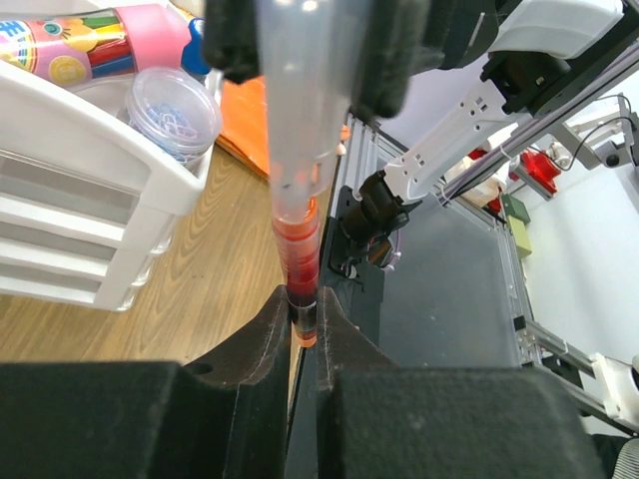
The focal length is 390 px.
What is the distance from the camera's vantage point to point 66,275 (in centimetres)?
36.8

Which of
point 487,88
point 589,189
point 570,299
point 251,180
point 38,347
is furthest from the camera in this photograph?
point 589,189

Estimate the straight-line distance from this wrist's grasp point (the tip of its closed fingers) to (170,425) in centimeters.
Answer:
10.8

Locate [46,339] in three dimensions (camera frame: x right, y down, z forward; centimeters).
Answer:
(-26.0, 9.0, 36.4)

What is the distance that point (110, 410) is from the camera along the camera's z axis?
32 mm

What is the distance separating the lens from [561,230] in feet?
8.416

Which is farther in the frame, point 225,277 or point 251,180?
point 251,180

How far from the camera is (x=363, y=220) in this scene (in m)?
0.640

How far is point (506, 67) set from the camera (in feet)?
1.345

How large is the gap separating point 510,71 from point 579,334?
215.1 cm

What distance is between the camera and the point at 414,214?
85.2 centimetres

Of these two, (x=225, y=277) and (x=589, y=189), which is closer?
(x=225, y=277)

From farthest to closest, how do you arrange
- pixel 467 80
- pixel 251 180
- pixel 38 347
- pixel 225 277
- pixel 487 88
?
pixel 467 80 > pixel 251 180 > pixel 225 277 > pixel 487 88 > pixel 38 347

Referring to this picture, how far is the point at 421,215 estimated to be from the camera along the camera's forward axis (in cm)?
86.8

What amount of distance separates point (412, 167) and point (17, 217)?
0.441 m

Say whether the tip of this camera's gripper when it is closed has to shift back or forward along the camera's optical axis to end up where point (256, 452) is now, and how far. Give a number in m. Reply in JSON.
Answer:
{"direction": "back", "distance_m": 0.076}

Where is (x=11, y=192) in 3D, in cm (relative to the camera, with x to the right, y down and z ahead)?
(-21.5, -3.6, 26.7)

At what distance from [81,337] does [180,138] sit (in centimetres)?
25.8

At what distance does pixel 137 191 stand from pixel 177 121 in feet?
0.179

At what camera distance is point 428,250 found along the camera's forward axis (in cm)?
81.4

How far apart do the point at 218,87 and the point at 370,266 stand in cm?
42.7

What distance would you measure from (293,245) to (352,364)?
37mm

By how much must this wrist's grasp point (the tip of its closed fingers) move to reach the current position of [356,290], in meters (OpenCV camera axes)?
(0.063, 0.057, 0.484)

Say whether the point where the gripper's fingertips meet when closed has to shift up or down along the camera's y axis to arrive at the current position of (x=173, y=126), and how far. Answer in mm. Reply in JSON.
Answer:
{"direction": "up", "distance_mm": 98}

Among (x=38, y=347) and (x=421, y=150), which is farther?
(x=421, y=150)

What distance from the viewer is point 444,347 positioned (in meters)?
0.694

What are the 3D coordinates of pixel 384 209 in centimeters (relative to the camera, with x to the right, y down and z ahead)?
(9.4, -5.3, 59.0)
